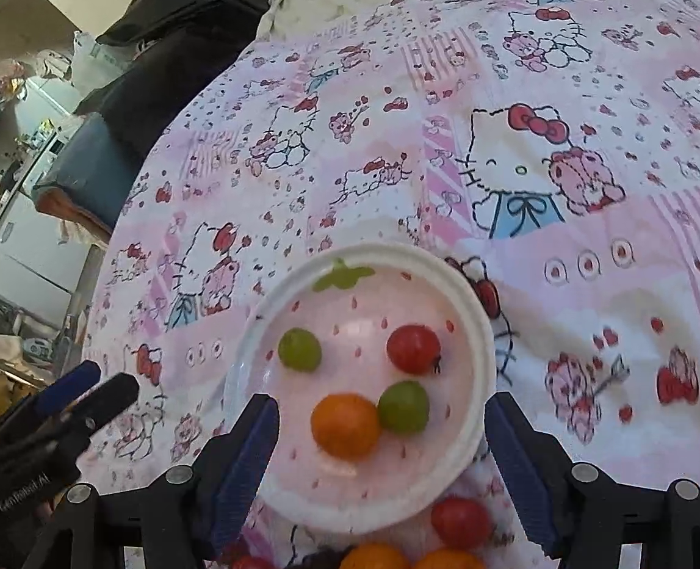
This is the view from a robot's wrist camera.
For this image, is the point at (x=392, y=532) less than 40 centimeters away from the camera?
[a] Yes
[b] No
a
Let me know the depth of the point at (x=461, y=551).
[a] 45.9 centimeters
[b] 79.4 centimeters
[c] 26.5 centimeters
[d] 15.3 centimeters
d
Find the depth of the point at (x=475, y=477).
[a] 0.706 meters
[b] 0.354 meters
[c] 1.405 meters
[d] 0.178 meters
d
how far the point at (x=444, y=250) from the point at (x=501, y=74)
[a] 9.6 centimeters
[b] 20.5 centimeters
b
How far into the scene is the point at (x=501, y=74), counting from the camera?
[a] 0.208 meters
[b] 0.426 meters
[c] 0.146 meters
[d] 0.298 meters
d
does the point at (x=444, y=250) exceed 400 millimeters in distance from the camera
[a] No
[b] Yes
a
